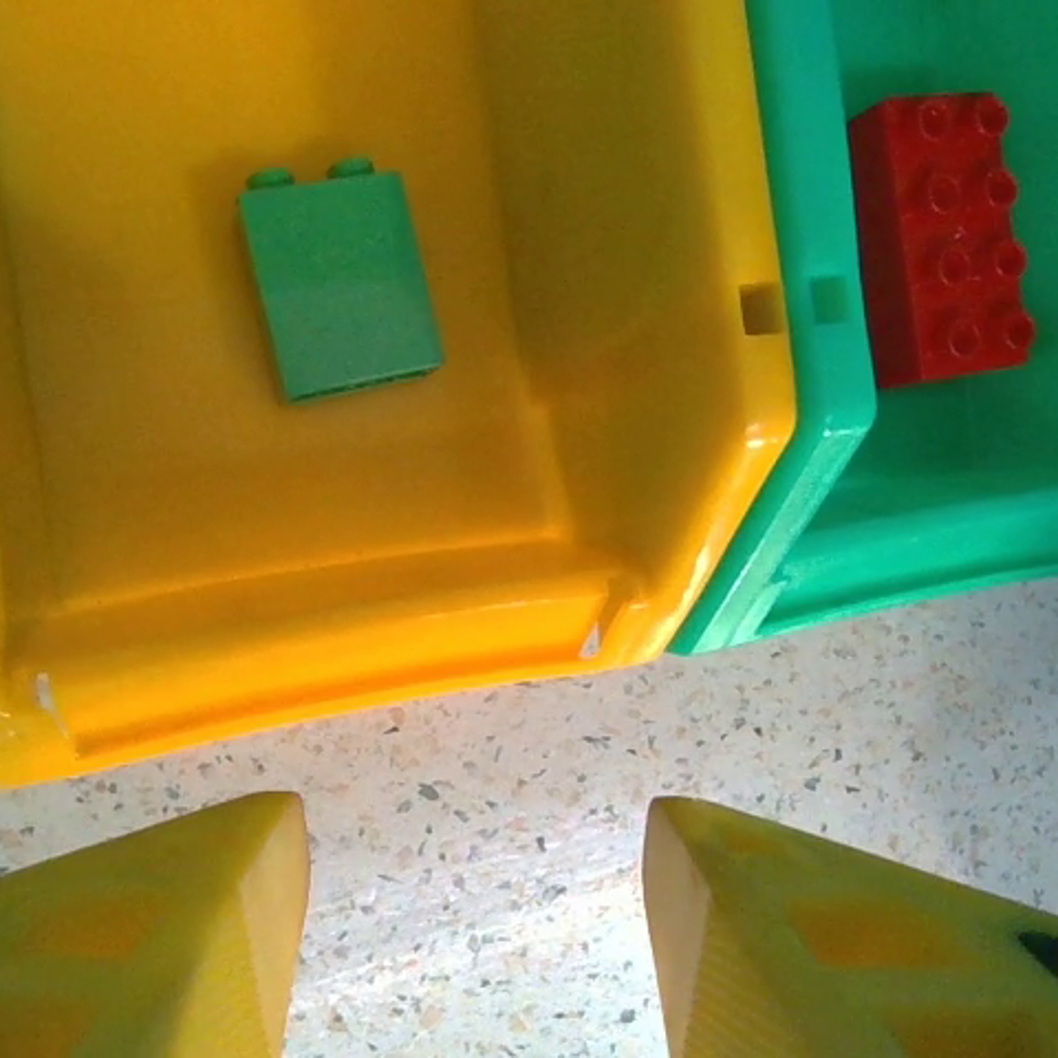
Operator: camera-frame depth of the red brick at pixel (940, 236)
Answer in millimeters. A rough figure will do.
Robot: 192 mm.
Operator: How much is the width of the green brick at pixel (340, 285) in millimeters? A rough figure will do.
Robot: 31 mm.
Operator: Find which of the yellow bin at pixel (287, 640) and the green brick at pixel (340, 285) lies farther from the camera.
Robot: The green brick.
